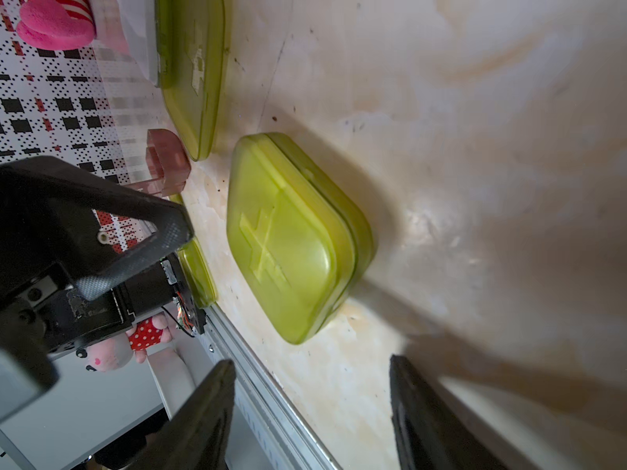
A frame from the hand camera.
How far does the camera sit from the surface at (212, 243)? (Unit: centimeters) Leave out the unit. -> 23.5
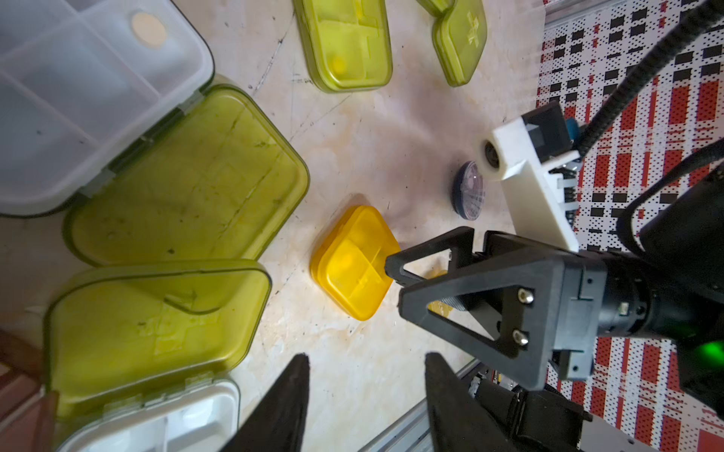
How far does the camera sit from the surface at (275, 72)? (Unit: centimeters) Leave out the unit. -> 15.5
